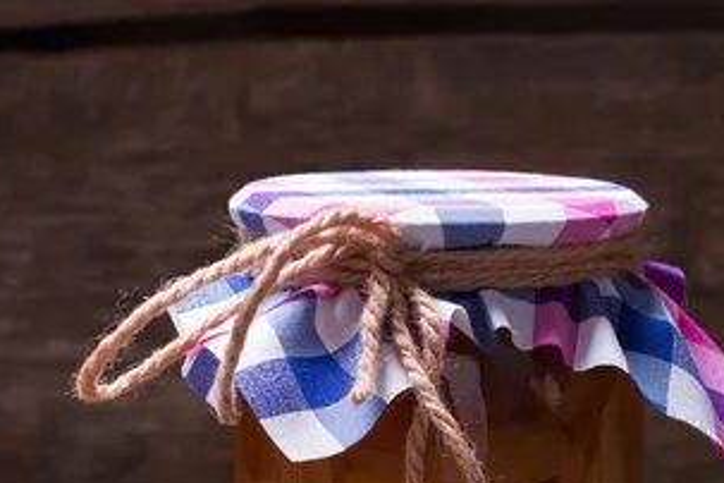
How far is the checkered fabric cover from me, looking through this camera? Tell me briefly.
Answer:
The depth is 650 mm.
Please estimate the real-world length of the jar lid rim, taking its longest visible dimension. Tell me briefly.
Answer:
Somewhere around 87 mm.
